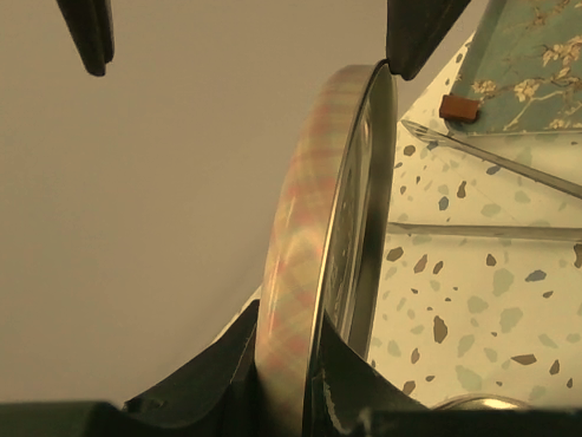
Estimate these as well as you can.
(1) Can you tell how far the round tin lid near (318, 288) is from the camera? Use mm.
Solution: approximately 86 mm
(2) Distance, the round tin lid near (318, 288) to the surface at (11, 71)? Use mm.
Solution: approximately 488 mm
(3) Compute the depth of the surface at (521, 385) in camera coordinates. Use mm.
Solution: approximately 317 mm
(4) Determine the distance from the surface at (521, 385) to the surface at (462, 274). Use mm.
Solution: approximately 107 mm
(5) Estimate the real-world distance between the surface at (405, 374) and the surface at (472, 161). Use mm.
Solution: approximately 215 mm
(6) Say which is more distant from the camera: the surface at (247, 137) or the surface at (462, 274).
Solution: the surface at (247, 137)
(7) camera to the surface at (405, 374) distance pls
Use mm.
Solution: approximately 396 mm
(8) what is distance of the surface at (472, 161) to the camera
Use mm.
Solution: approximately 445 mm
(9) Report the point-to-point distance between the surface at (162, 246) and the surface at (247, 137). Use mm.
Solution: approximately 182 mm
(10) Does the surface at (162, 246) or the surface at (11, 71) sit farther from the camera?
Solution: the surface at (162, 246)
